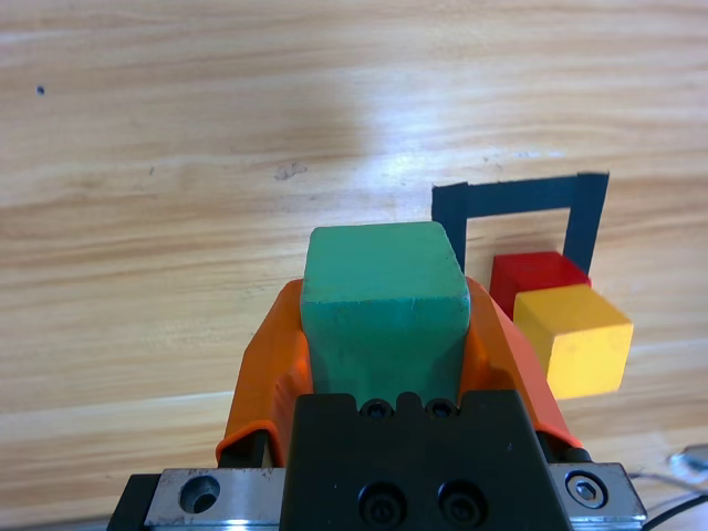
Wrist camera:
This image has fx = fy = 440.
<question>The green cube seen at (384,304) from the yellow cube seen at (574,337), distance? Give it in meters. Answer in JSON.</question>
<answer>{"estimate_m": 0.134}</answer>
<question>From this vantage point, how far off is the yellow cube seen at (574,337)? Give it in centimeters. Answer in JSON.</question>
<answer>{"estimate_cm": 19.7}</answer>
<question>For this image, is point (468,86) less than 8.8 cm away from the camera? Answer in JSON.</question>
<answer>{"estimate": false}</answer>
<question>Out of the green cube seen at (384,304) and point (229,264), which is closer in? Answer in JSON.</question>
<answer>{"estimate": "green cube seen at (384,304)"}</answer>
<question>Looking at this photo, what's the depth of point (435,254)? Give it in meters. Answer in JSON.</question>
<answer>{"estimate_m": 0.117}</answer>
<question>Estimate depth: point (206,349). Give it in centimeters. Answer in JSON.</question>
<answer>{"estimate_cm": 27.7}</answer>
